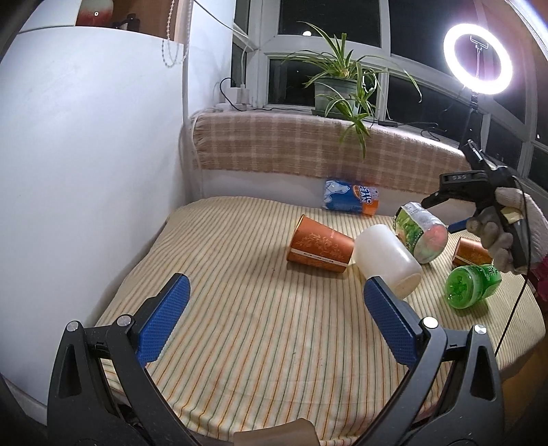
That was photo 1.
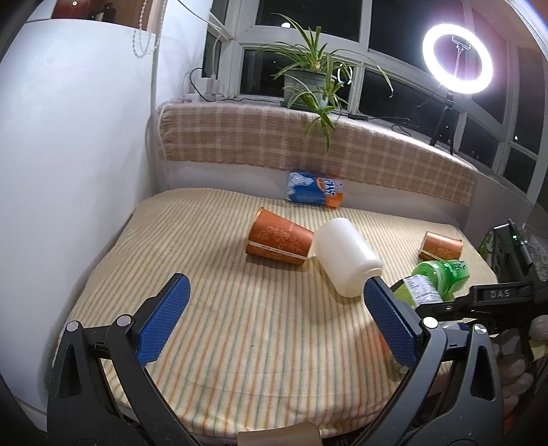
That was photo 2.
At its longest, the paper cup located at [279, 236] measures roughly 3.3 in.
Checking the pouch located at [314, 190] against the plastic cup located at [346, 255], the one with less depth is the plastic cup.
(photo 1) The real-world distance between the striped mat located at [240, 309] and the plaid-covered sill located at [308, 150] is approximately 13.7 in.
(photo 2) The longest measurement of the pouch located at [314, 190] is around 4.9 in.
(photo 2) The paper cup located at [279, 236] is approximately 2.3 in in width.
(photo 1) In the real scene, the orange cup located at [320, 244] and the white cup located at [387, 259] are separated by 3.6 in, point to point.
